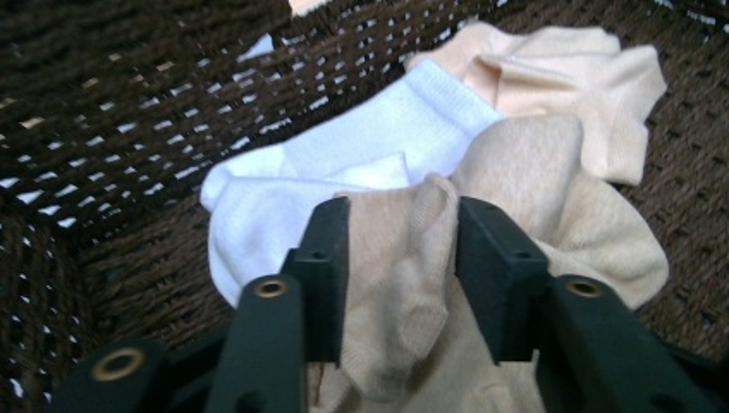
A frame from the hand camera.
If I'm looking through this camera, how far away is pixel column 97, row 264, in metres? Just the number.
0.184
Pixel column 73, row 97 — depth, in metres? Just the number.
0.145
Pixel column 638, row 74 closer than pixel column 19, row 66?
No.
